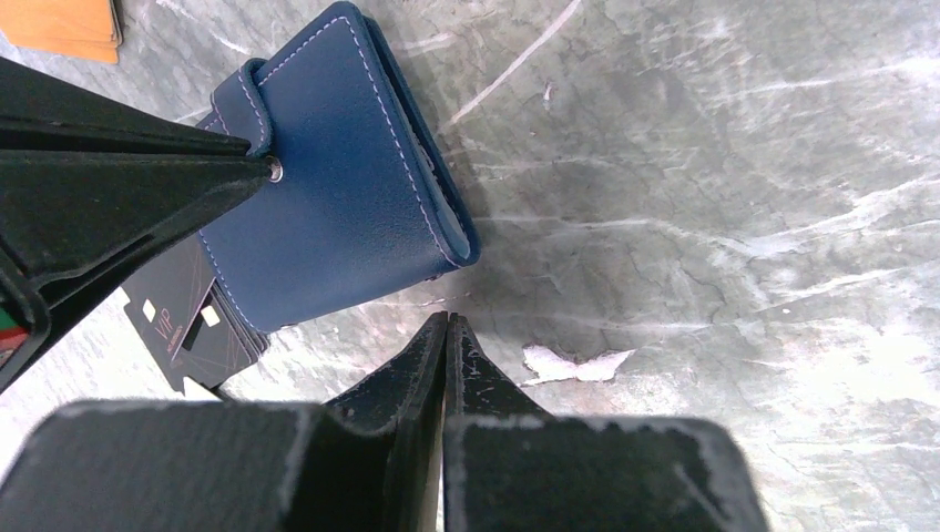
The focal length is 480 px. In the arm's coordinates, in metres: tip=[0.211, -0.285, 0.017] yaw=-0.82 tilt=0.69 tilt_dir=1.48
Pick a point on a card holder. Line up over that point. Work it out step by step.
Card holder: pixel (354, 229)
Spot straight below the gripper: (460, 316)
Gap right in the image ≈ -0.024 m
Gap up in the image ≈ 0.030 m
Image right, in the arm's axes = (cos(yaw), sin(yaw)) = (cos(-0.82), sin(-0.82)) = (0.682, -0.731)
Image up, in the arm's axes = (-sin(yaw), cos(yaw)) = (0.731, 0.682)
Move = gap right × image right + gap up × image up = -0.024 × (0.682, -0.731) + 0.030 × (0.731, 0.682) = (0.006, 0.038) m
Target = tip + move = (0.211, -0.285) + (0.006, 0.038) = (0.217, -0.247) m
Distance to move = √(0.006² + 0.038²) = 0.038 m
Lined up already (within 0.02 m)? 0.038 ≥ 0.02, so no
